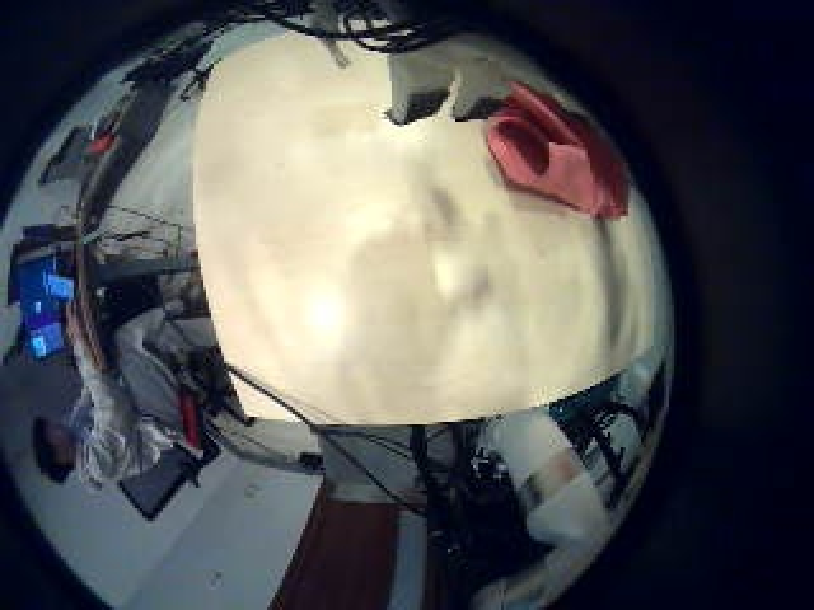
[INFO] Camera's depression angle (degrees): 79
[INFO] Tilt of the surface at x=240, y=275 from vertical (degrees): 90
